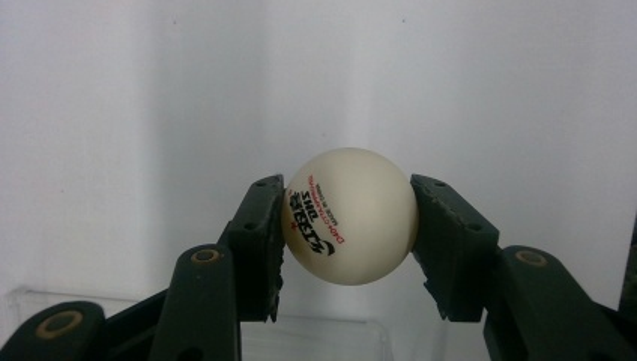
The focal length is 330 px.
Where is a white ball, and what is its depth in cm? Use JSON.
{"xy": [349, 226], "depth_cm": 7.5}
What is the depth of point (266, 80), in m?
0.190
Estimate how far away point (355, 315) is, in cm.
21.1
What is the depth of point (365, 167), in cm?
8.3
